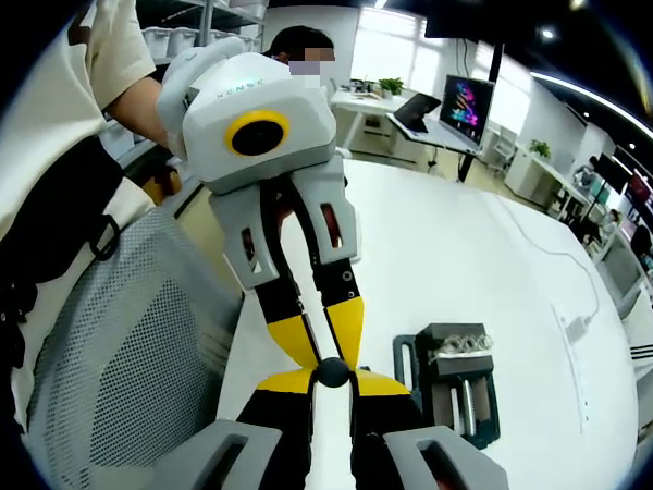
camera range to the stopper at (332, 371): 4 inches
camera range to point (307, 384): 3 inches
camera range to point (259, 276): 5 inches
